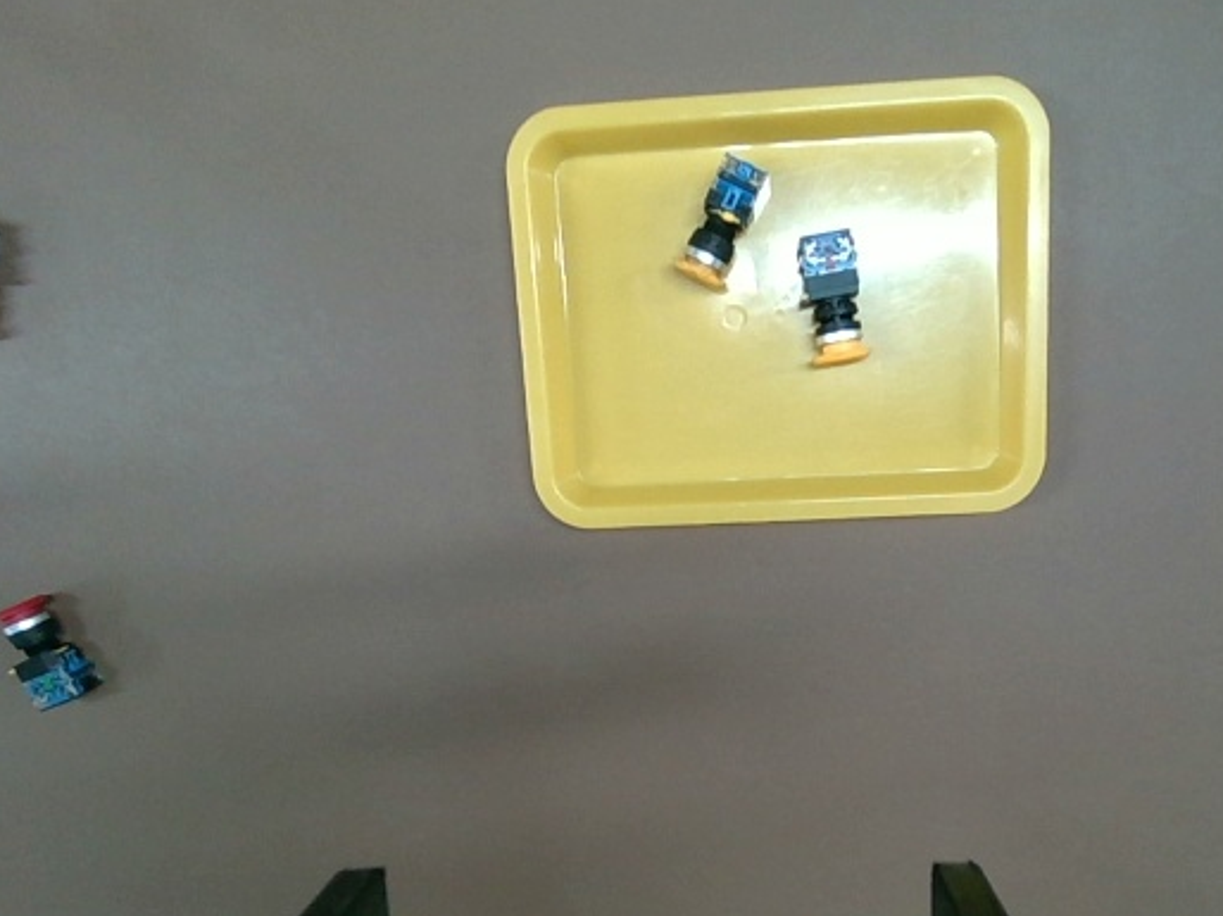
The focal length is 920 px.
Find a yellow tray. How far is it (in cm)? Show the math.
Position in the image: (681, 405)
Edges: (520, 314), (1046, 292)
Apparent span = sqrt((1046 - 520)^2 + (314 - 292)^2) = 526 px
Physical span ≈ 33.1 cm
Depth = focal length * physical span / apparent span = 920 * 33.1 / 526 = 57.9 cm
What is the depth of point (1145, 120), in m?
0.564
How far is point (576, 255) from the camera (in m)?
0.605
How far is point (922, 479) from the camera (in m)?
0.614
